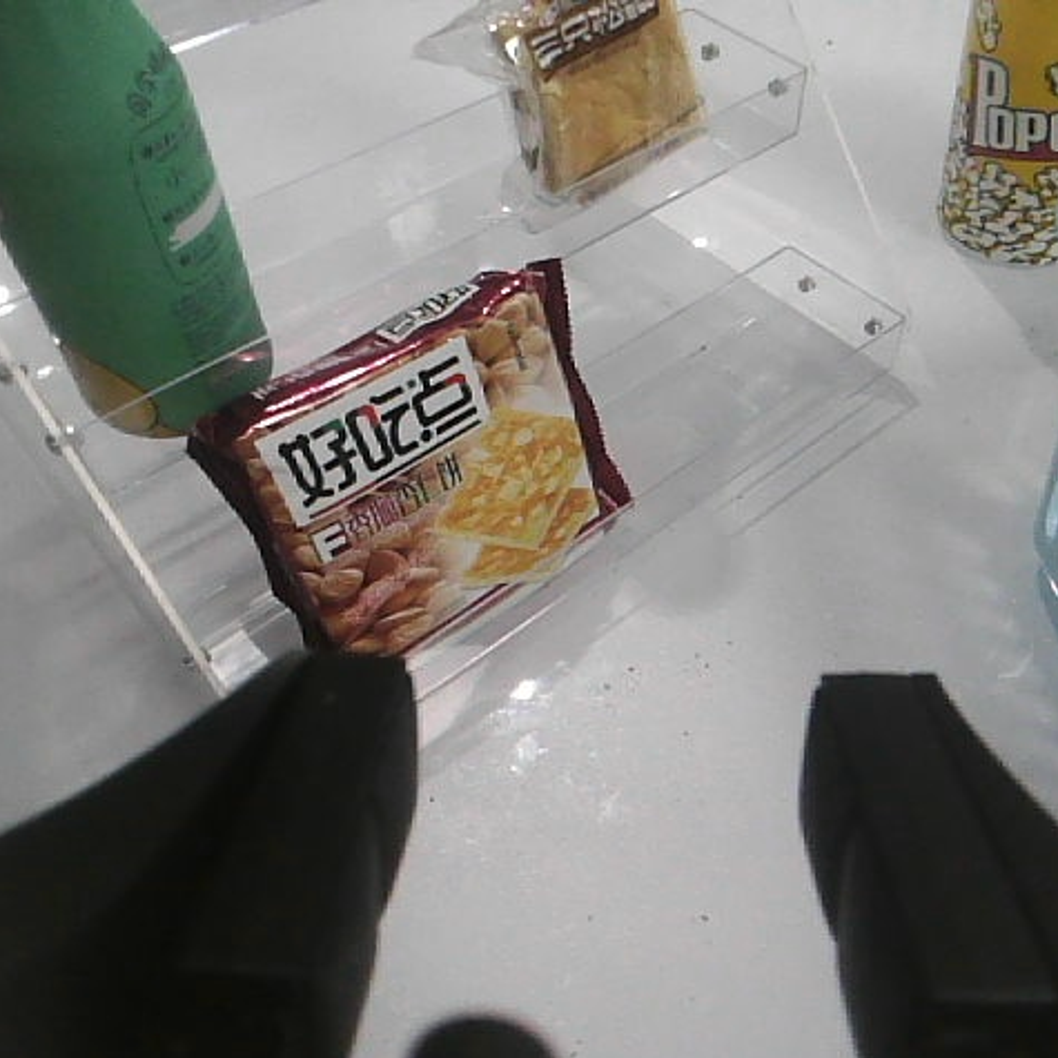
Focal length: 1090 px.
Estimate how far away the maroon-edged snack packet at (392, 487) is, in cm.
40.6
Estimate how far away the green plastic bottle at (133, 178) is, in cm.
31.5
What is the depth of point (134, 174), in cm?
30.8
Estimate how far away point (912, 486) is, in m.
0.490
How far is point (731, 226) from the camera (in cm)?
62.0
